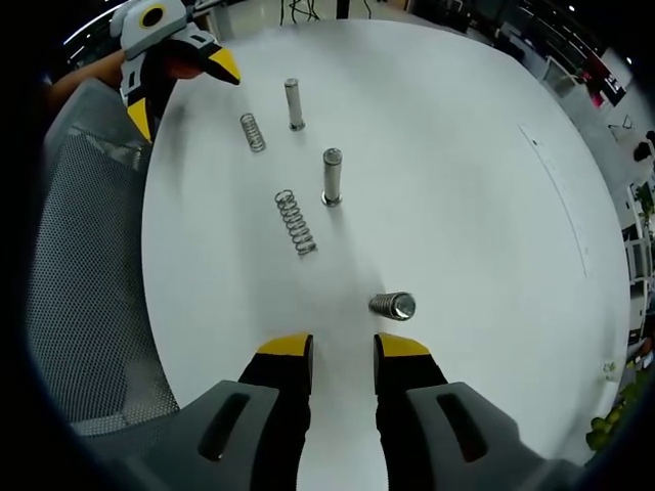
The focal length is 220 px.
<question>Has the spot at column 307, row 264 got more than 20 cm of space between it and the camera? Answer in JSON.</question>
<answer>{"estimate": false}</answer>
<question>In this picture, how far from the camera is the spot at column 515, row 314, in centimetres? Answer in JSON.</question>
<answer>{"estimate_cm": 15.0}</answer>
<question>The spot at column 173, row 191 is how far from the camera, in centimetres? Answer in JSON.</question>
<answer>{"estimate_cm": 17.8}</answer>
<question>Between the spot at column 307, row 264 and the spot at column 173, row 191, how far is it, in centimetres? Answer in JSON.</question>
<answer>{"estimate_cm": 16.7}</answer>
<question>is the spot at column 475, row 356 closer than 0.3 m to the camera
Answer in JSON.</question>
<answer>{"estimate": true}</answer>
